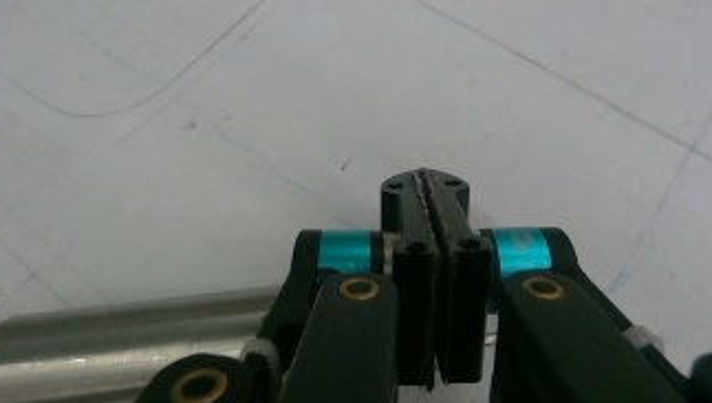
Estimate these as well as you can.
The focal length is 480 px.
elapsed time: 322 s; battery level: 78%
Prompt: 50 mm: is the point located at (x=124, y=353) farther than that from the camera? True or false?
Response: True

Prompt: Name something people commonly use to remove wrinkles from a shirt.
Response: A clothes iron

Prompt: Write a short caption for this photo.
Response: Closed robot gripper above a marked white surface

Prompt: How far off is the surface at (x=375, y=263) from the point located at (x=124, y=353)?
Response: 59 mm

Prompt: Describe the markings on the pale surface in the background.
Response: Thin, faint straight and curved lines

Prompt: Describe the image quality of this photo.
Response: Slightly blurry and low resolution

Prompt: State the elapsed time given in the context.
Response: The elapsed time is 322 seconds.

